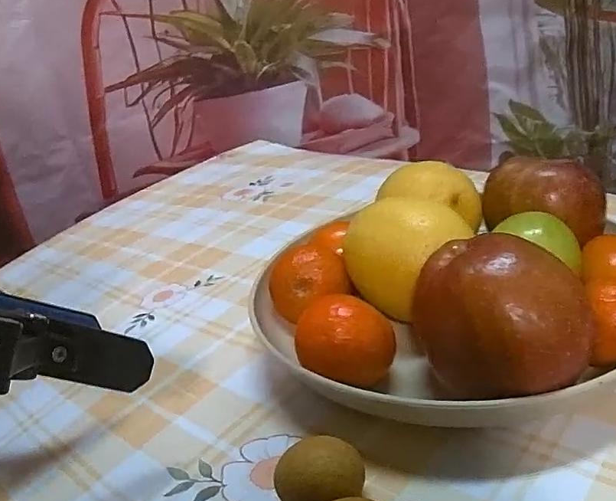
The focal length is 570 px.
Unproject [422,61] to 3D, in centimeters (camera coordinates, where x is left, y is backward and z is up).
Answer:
(-14.9, -74.8, 26.5)

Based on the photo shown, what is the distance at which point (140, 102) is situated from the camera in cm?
68.3

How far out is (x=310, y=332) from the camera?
0.217m

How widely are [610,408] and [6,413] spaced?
0.291m

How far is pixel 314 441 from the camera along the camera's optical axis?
17.5 centimetres

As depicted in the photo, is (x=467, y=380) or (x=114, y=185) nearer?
(x=467, y=380)

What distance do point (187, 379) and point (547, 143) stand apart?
74.4cm

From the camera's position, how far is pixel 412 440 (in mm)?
199

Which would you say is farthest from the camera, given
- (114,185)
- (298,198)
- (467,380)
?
(114,185)

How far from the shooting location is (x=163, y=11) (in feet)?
2.117

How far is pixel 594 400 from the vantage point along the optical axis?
7.80 inches

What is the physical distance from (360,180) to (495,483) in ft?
1.125

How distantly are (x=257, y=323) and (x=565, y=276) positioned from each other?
5.01 inches

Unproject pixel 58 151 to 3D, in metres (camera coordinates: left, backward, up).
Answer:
(0.314, -0.674, 0.139)

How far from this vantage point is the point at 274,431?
0.218m

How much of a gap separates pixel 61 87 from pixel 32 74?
4.3cm

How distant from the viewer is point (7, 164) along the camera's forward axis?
65.7cm

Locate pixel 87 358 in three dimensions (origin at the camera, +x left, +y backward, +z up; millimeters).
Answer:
(70, -169, -31)

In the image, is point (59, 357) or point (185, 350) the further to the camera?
point (185, 350)

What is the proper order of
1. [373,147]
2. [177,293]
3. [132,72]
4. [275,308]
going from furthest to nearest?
[373,147]
[132,72]
[177,293]
[275,308]

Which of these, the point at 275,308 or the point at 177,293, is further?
the point at 177,293

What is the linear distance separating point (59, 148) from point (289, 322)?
539 mm

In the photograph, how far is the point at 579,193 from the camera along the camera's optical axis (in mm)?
254
